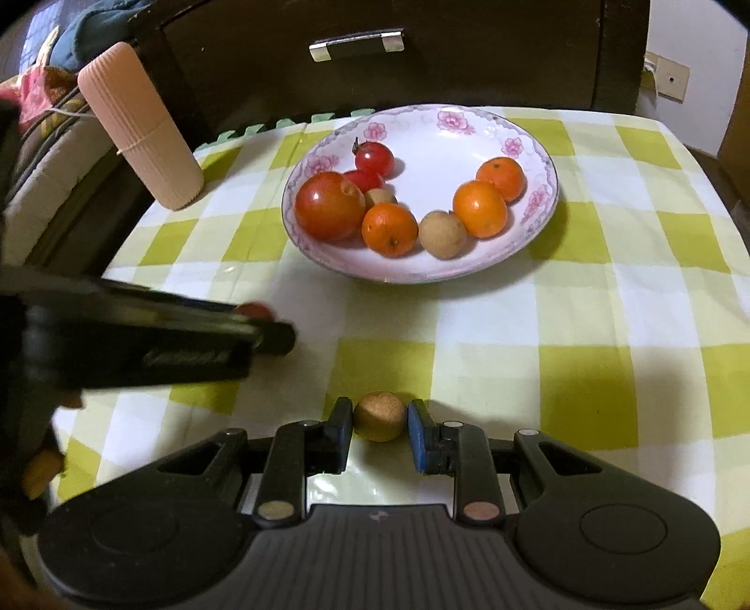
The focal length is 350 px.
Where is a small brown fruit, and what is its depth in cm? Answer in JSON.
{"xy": [379, 415], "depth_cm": 13.7}
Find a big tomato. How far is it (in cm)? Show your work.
Location: (329, 205)
Edge pixels: (306, 233), (353, 183)
Size in pixels = sqrt((353 - 306)**2 + (233 - 183)**2) = 69 px
True size ~ 4.0 cm
Depth = focal length * true size / size in pixels = 350 * 4.0 / 69 = 20.3 cm
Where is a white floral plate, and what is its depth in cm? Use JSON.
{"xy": [422, 126], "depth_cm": 25.3}
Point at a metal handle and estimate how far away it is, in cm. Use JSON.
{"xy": [356, 45], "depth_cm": 24.3}
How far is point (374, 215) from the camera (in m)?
0.190
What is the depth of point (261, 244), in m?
0.252
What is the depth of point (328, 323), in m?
0.207
